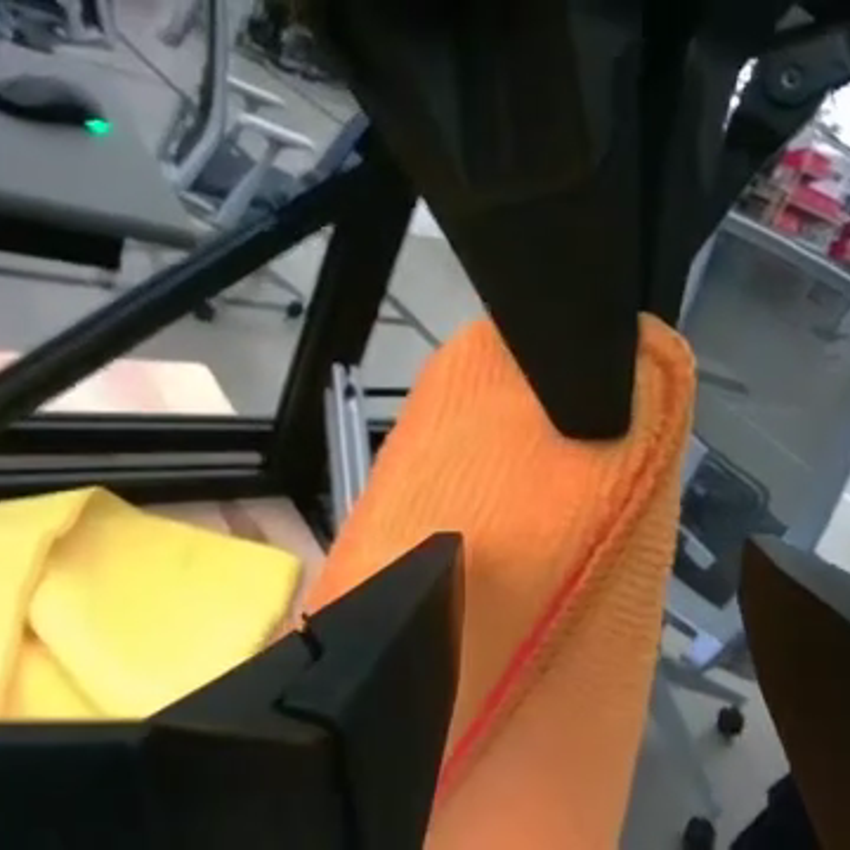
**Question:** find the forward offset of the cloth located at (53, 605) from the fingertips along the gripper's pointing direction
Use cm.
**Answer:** 21.6

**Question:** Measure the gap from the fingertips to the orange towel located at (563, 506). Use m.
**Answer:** 0.011

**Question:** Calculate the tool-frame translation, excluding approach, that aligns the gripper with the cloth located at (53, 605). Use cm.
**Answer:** left 24.2 / down 14.7

